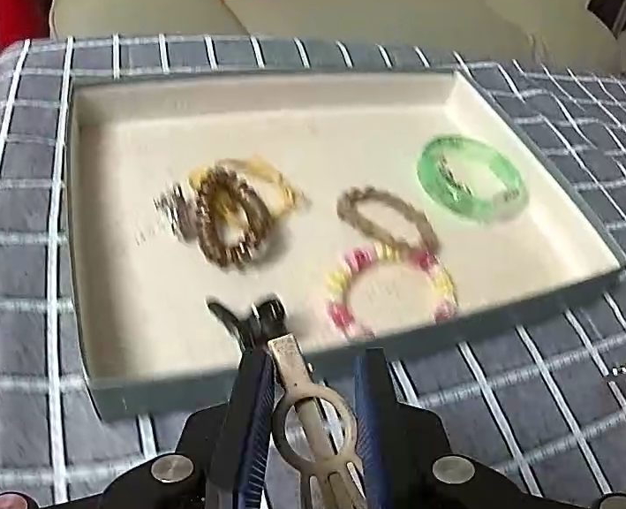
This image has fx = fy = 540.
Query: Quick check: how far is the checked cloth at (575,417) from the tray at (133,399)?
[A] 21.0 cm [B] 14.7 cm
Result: A
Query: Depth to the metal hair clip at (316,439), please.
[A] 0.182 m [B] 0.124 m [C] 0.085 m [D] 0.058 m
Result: B
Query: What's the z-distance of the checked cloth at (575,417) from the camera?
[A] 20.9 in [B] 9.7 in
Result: B
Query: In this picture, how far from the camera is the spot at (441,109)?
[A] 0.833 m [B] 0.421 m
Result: B
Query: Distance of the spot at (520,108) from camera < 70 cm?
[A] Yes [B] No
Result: A
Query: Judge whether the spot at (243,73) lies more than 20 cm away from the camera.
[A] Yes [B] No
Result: A
